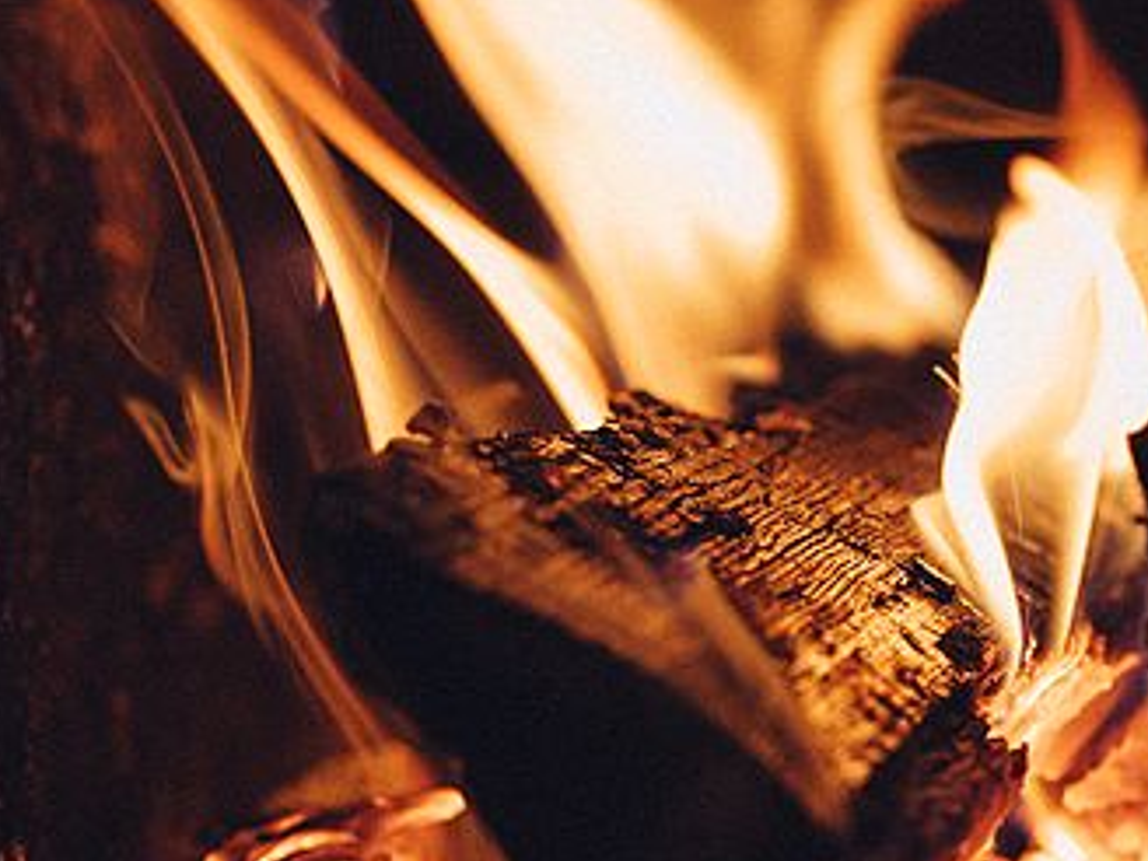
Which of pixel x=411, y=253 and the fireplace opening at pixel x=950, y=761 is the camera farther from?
pixel x=411, y=253
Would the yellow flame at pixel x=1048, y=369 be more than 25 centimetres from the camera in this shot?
Yes
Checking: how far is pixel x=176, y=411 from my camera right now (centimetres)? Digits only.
49.8
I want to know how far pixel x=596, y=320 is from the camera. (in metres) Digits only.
0.489
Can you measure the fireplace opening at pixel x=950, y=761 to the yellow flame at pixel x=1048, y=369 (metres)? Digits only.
0.088
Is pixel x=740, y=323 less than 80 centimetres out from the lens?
Yes
